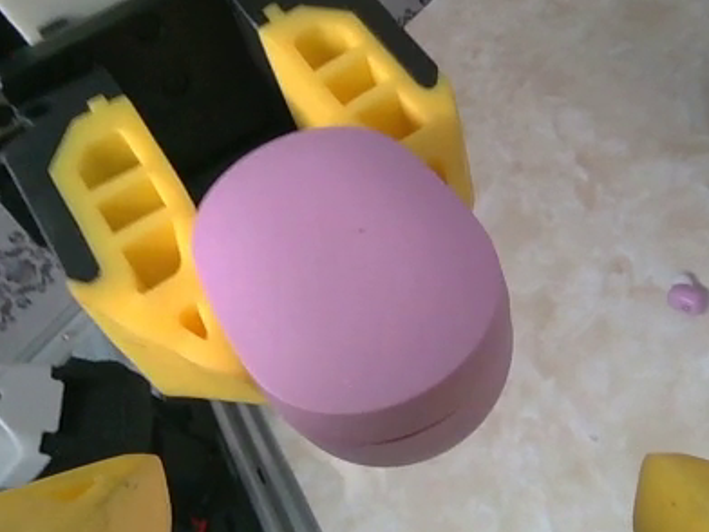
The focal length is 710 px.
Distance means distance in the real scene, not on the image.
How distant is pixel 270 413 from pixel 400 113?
45.2 centimetres

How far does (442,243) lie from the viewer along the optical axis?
3.93 inches

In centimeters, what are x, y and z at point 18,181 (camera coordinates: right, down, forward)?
(-6.2, -1.6, 13.5)

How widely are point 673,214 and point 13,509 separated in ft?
1.45

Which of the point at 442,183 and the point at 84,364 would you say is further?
the point at 84,364

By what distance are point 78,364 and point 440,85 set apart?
410mm

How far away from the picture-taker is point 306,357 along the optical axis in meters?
0.10

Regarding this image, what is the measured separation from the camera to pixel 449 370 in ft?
0.31

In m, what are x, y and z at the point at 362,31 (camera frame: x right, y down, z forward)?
(0.002, -0.048, 0.144)

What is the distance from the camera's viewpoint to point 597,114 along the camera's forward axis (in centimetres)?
51.5

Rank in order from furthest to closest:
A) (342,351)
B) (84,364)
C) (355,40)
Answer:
(84,364), (355,40), (342,351)

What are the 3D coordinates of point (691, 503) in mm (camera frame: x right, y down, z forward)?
(37, 26, 77)

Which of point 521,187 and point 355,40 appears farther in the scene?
point 521,187

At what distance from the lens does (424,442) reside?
0.10 m

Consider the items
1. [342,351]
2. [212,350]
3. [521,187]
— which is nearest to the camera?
[342,351]

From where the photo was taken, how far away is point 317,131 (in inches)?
4.78

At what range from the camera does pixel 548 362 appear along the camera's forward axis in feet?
1.47

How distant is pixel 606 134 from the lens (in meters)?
0.50

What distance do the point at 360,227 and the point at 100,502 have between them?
48mm

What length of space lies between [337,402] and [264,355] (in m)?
0.01

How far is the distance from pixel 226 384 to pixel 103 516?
0.04m

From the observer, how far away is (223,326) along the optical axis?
108 mm

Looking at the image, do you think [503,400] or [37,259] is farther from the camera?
[37,259]
